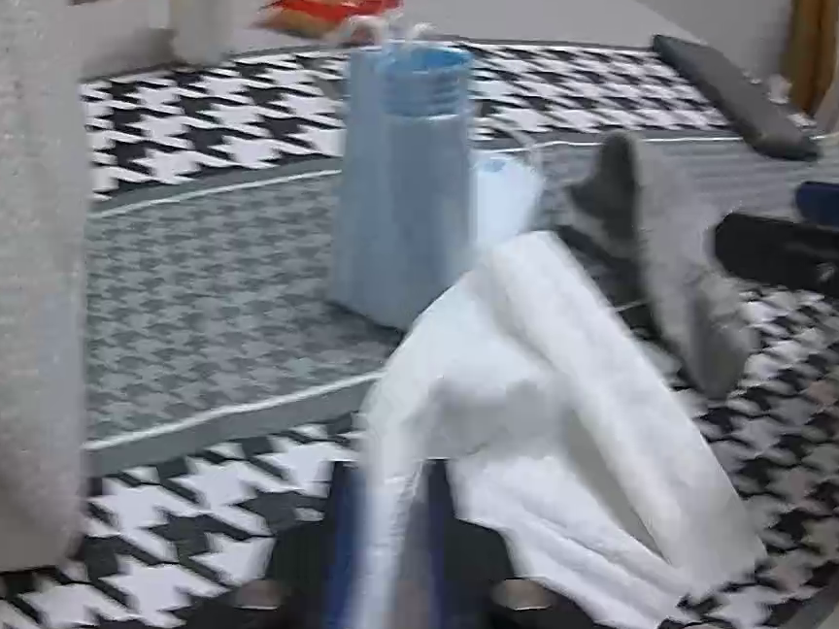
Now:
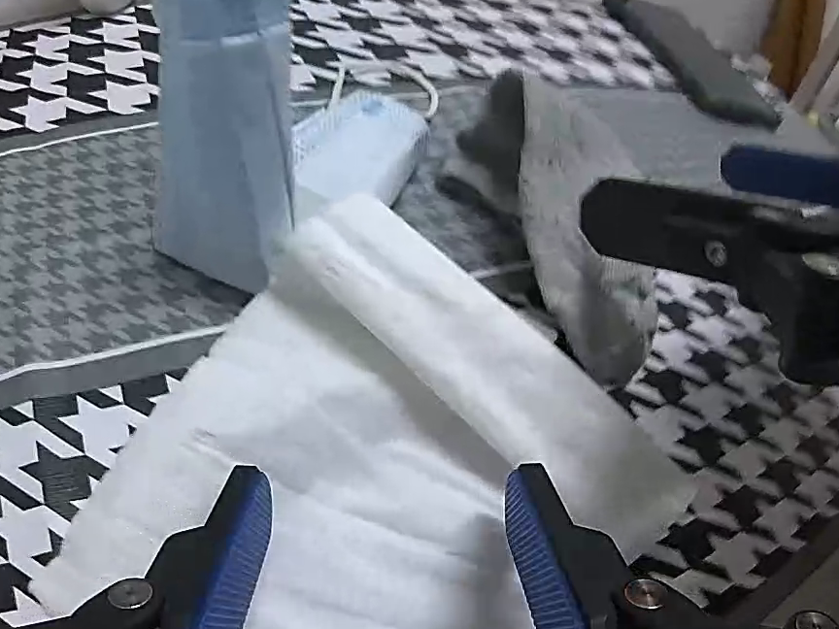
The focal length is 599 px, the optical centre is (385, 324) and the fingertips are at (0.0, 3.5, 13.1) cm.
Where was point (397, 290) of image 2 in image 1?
[561, 329]
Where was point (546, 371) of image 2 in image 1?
[658, 403]
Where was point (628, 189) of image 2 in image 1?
[753, 222]
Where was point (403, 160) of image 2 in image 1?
[529, 213]
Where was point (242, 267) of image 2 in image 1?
[409, 315]
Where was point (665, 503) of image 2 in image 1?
[768, 498]
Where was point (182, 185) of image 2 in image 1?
[369, 243]
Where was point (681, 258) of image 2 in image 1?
[795, 278]
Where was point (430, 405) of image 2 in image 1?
[581, 439]
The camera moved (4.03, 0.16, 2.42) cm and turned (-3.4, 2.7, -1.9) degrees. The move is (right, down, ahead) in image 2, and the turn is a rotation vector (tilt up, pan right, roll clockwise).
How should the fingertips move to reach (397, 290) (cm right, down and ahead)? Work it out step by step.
In image 1: (561, 329)
Lens distortion: small
With the camera's turn undone = (561, 329) rotated by (3.4, -2.7, 1.9) degrees = (531, 299)
Shift in x = 531 - 397 = 134 px
Pixels from centre = 531 - 385 = 146 px
Depth = (focal length · move right - pixels from centre · move ahead) / shift = (599 · 4.03 - 146 · 2.42) / 134 = (2413.97 - 353.32) / 134 = 2060.65 / 134 = 15.4 cm
Right of the camera = (x - centre x) · depth / focal length = (397 - 385) · 15.4 / 599 = 0.3 cm
Down from the camera = (y - centre y) · depth / focal length = (290 - 324) · 15.4 / 599 = -0.9 cm
Offset = (right, down, depth) - fingertips = (0.3, -0.9, 15.4) - (0.0, 3.5, 13.1) = (0.3, -4.4, 2.3) cm
Between the fingers? no
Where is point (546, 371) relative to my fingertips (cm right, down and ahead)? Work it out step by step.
In image 1: (658, 403)
Lens distortion: too large to triangulate
Depth by eye ≈ 14.6 cm
Right of the camera = (x - centre x) · depth / focal length = (546 - 385) · 14.6 / 599 = 3.9 cm
Down from the camera = (y - centre y) · depth / focal length = (371 - 324) · 14.6 / 599 = 1.1 cm
Offset = (right, down, depth) - fingertips = (3.9, 1.1, 14.6) - (0.0, 3.5, 13.1) = (3.9, -2.4, 1.5) cm
Between the fingers? no
